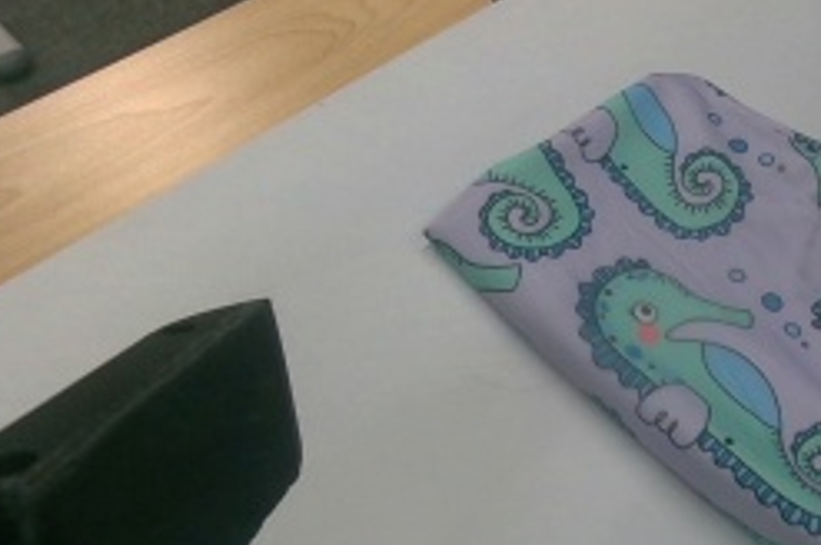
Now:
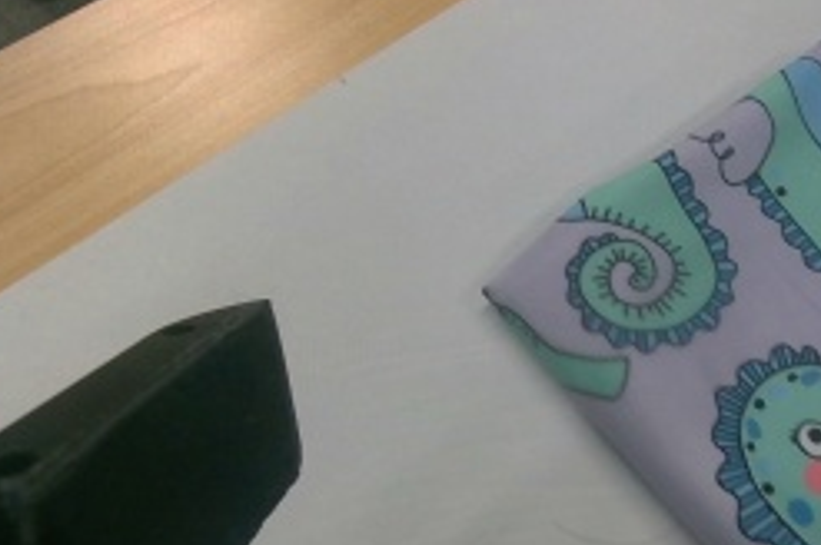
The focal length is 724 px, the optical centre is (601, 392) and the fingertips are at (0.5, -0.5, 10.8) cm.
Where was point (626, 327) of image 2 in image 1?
[519, 246]
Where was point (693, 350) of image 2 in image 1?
[563, 260]
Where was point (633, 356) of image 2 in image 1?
[523, 263]
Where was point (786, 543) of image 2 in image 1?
[623, 368]
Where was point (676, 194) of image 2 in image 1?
[552, 167]
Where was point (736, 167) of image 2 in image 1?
[592, 151]
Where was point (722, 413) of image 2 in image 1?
[583, 297]
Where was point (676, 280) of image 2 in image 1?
[553, 219]
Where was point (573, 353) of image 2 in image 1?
[483, 265]
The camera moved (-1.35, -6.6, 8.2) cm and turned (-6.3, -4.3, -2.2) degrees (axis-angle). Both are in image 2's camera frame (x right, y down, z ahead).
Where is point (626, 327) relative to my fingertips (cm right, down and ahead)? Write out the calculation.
Same point in image 1: (519, 246)
Lens distortion: small
With the camera's turn undone = (519, 246) rotated by (6.3, 4.3, 2.2) degrees = (579, 160)
Shift in y = 160 - 327 = -167 px
Pixels from centre = 160 - 392 = -232 px
Depth = (focal length * move down - pixels from centre * move ahead) / shift = (724 * (-6.6) - (-232) * 8.2) / (-167) = (-4778.4 - (-1902.4)) / (-167) = -2876 / (-167) = 17.2 cm
Right of the camera = (x - centre x) * depth / focal length = (626 - 601) * 17.2 / 724 = 0.6 cm
Down from the camera = (y - centre y) * depth / focal length = (327 - 392) * 17.2 / 724 = -1.5 cm
Offset = (right, down, depth) - fingertips = (0.6, -1.5, 17.2) - (0.5, -0.5, 10.8) = (0.1, -1.0, 6.4) cm
Would closing now pinch that exact spot? no
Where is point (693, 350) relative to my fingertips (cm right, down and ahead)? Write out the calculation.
Same point in image 1: (563, 260)
Lens distortion: small
With the camera's turn undone = (563, 260) rotated by (6.3, 4.3, 2.2) degrees = (624, 175)
Shift in y = 175 - 350 = -175 px
Pixels from centre = 175 - 392 = -217 px
Depth = (focal length * move down - pixels from centre * move ahead) / shift = (724 * (-6.6) - (-217) * 8.2) / (-175) = (-4778.4 - (-1779.4)) / (-175) = -2999 / (-175) = 17.1 cm
Right of the camera = (x - centre x) * depth / focal length = (693 - 601) * 17.1 / 724 = 2.2 cm
Down from the camera = (y - centre y) * depth / focal length = (350 - 392) * 17.1 / 724 = -1.0 cm
Offset = (right, down, depth) - fingertips = (2.2, -1.0, 17.1) - (0.5, -0.5, 10.8) = (1.7, -0.5, 6.3) cm
Would closing now pinch that exact spot? no
